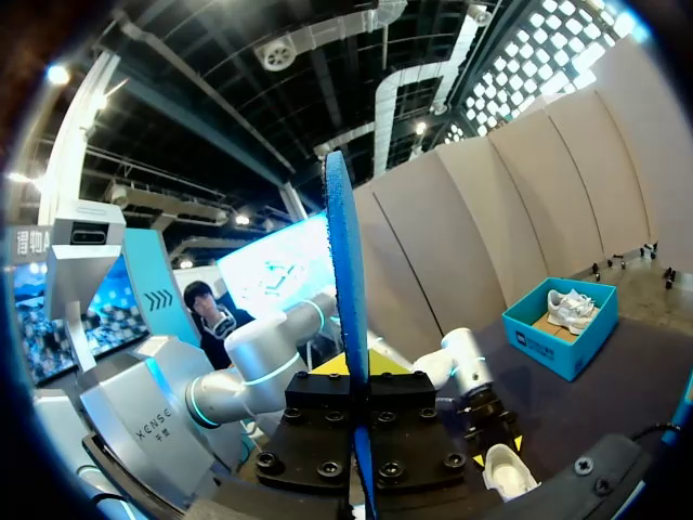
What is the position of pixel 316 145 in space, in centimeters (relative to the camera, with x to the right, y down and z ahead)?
(-110.5, -296.7, 496.0)

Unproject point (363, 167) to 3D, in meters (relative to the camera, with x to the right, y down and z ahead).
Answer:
(0.043, -2.886, 6.191)

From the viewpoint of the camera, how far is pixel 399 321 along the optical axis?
82.74 inches

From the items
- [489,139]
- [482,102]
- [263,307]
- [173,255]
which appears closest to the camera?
[263,307]

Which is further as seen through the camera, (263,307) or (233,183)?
(233,183)

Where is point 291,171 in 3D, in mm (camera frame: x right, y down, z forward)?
(-1854, -2519, 5479)

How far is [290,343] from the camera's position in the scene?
38.6 cm

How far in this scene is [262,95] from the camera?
301.0 cm

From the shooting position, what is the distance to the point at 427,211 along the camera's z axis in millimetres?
1854

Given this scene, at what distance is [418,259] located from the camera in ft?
6.40

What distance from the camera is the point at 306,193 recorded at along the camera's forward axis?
615.0 centimetres

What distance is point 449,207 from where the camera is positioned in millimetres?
1788

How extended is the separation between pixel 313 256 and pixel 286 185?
14.194 ft

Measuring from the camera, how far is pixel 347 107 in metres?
4.29

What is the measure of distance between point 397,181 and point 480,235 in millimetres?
854

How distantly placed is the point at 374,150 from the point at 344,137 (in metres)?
1.07

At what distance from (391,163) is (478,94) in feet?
10.79

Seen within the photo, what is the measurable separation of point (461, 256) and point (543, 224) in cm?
107.8

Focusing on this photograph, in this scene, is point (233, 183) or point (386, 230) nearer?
point (386, 230)

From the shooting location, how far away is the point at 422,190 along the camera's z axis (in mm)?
1828

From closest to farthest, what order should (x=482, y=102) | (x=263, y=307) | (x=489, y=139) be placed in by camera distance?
(x=263, y=307), (x=489, y=139), (x=482, y=102)

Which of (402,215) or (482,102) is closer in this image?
(402,215)

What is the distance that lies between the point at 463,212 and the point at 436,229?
0.919 ft
